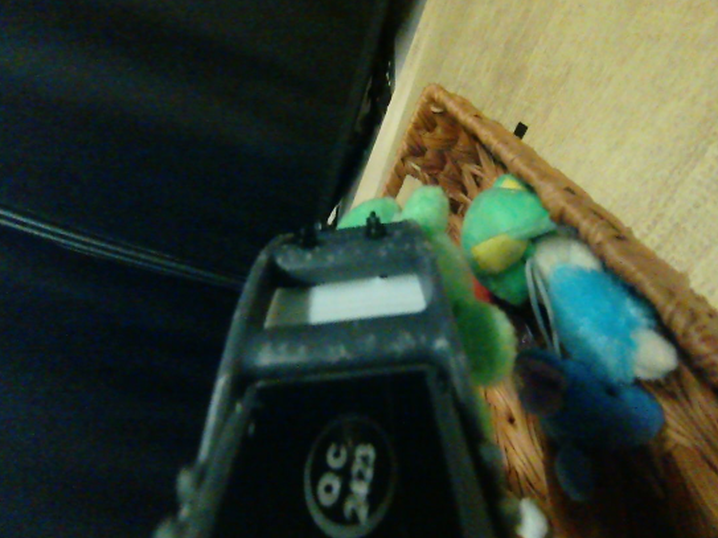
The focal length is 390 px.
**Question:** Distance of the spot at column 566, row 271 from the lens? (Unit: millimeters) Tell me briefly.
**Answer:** The depth is 183 mm.

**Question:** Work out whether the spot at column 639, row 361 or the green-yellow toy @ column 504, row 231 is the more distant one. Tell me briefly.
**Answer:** the green-yellow toy @ column 504, row 231

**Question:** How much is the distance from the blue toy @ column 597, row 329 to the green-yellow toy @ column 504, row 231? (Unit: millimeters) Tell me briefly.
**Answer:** Looks like 55 mm.

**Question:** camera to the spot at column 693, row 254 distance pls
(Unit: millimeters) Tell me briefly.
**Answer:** Approximately 175 mm.

